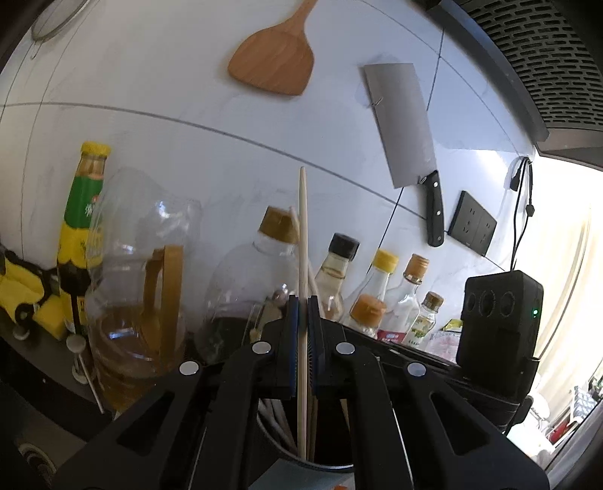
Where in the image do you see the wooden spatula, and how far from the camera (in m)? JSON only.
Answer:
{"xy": [273, 62], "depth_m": 0.206}

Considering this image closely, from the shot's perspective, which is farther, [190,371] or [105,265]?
[105,265]

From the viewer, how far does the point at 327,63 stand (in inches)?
8.92

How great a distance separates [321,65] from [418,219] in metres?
0.267

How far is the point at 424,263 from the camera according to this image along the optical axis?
29.8 centimetres

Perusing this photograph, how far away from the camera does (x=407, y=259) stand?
0.349 meters

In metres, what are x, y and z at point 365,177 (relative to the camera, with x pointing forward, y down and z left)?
(0.288, -0.089, -0.086)

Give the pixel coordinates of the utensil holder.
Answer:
(301, 458)

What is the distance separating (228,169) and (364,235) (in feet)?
0.647

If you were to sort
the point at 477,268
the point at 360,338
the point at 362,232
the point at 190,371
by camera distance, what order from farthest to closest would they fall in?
the point at 477,268 → the point at 362,232 → the point at 360,338 → the point at 190,371

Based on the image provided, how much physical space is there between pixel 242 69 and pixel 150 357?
30.7 centimetres

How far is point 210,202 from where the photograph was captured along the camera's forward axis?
251 millimetres

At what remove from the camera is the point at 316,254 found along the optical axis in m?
0.304

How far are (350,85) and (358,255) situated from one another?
0.770 feet

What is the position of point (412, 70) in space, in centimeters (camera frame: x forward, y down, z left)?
(23.0, -24.6, -15.8)

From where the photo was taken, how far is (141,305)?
0.548 feet

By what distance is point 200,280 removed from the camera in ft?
0.903

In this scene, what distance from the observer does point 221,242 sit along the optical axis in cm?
26.9
